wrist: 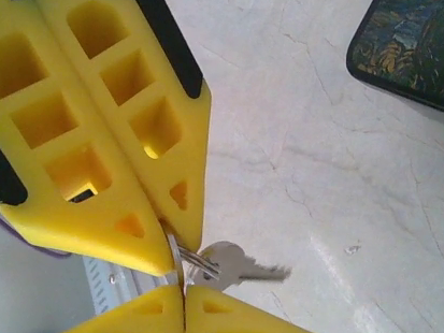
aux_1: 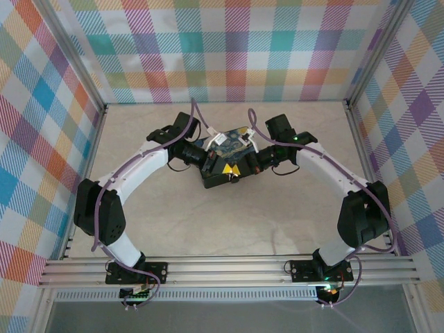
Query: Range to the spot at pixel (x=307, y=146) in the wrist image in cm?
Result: 32.9 cm
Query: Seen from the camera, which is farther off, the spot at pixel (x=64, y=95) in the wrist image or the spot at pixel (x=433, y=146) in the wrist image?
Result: the spot at pixel (x=433, y=146) in the wrist image
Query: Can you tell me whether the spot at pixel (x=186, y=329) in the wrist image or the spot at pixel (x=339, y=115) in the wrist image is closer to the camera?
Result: the spot at pixel (x=186, y=329) in the wrist image
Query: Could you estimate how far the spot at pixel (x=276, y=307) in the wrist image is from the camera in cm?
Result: 32.3 cm
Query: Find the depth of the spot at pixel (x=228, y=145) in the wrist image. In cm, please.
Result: 38.7 cm
